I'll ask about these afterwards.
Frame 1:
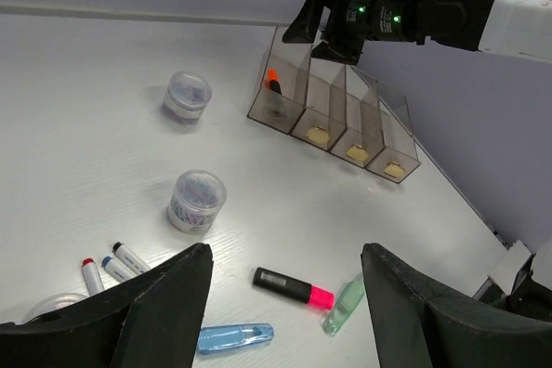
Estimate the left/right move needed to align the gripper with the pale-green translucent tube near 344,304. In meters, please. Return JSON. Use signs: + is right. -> {"right_m": 0.07}
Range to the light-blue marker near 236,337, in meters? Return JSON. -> {"estimate_m": 0.39}
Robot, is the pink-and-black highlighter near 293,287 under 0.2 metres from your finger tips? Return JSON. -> {"estimate": false}
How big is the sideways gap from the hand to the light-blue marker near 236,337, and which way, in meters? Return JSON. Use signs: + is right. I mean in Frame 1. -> {"right_m": -0.06}
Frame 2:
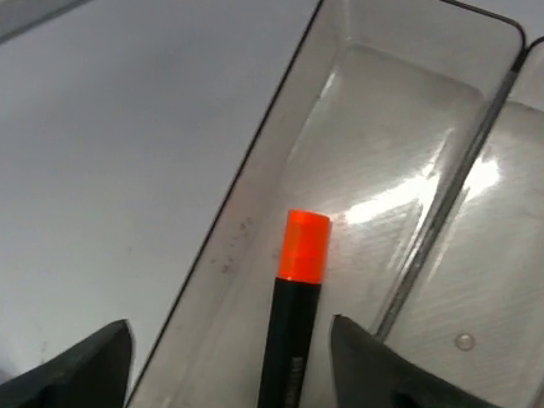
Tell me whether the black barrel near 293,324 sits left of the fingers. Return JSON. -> {"estimate": false}
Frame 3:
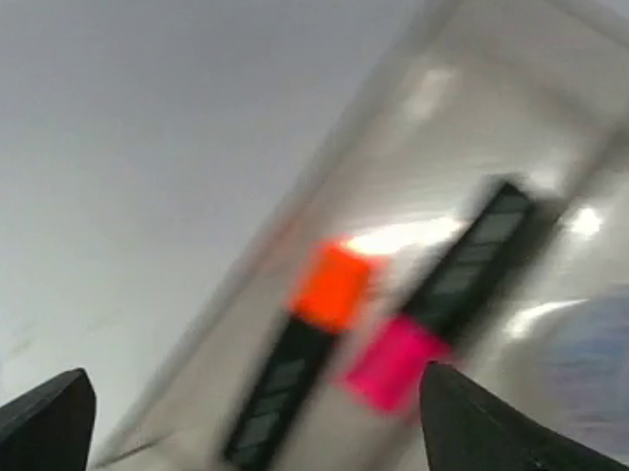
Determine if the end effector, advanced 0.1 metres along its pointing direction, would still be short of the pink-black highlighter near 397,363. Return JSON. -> {"estimate": false}
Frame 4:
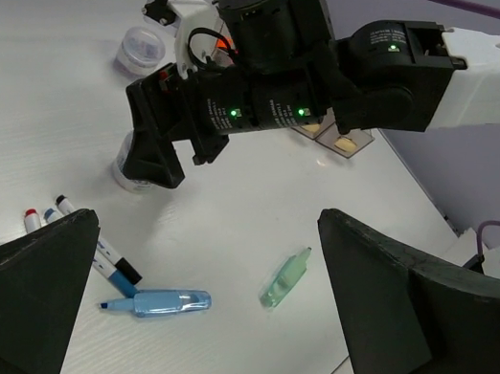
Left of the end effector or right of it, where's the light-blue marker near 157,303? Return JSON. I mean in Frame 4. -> {"estimate": "left"}
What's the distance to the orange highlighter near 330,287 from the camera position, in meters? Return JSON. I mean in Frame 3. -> {"estimate_m": 0.28}
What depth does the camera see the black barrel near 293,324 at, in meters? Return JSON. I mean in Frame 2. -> {"estimate_m": 0.24}
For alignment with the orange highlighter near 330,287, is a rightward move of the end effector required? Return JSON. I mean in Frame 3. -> {"estimate": true}
